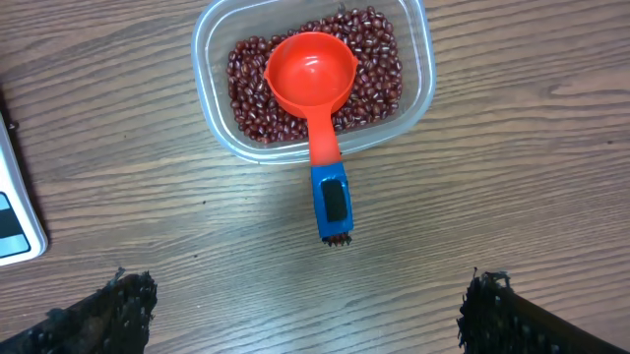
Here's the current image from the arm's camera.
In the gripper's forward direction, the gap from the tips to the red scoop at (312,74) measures 189 mm.
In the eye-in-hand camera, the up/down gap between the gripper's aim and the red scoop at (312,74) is 39 mm up.
